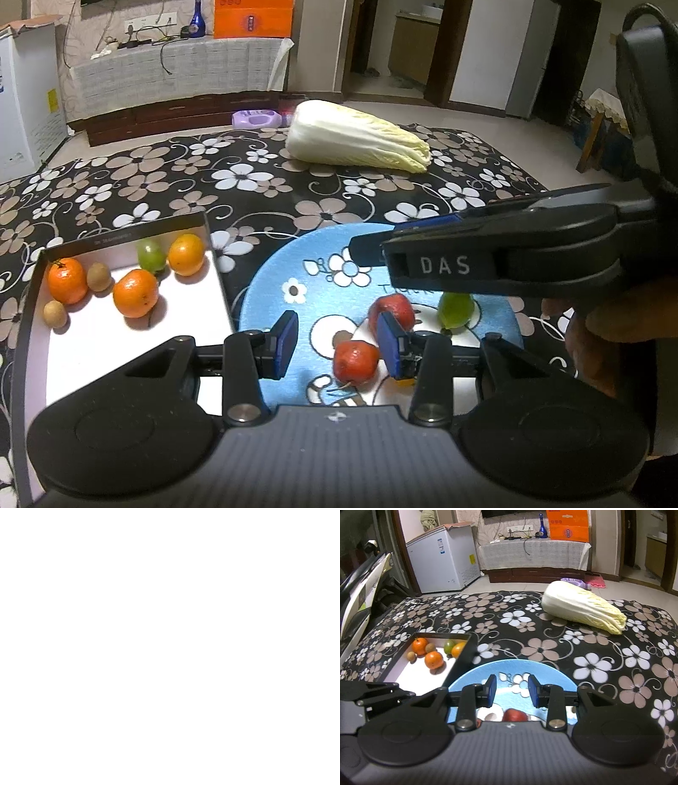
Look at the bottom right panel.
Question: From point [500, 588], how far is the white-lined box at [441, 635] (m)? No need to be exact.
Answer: approximately 1.54 m

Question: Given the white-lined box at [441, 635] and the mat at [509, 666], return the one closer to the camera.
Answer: the mat

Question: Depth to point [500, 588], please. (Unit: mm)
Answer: approximately 1751 mm

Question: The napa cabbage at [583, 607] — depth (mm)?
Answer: approximately 305 mm

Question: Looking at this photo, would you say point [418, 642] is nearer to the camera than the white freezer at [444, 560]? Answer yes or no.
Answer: yes

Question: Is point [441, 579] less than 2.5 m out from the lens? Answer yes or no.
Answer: yes

